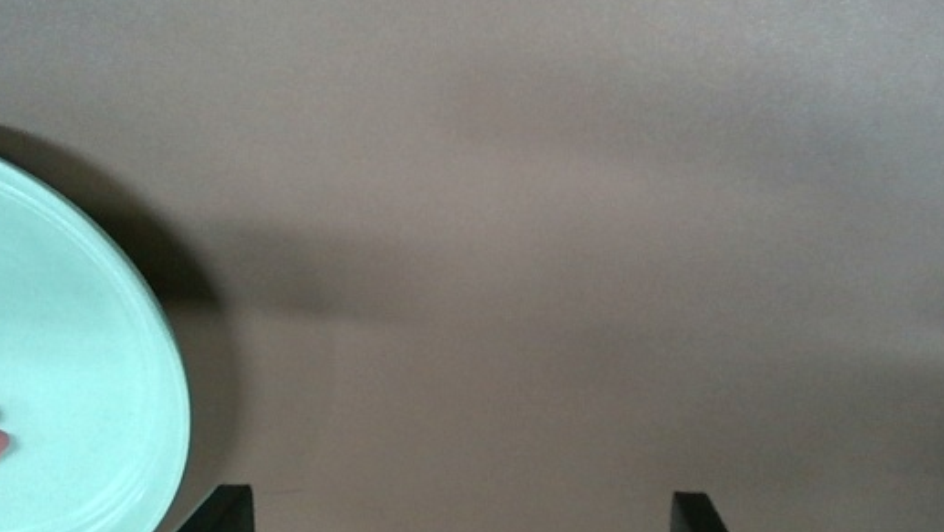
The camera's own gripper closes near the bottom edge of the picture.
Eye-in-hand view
Lining up the fingers on the plate at column 41, row 324 means moving them 17 centimetres to the left and 3 centimetres up.
Only counting the approach direction, the plate at column 41, row 324 is forward of the fingertip plane by 10 centimetres.
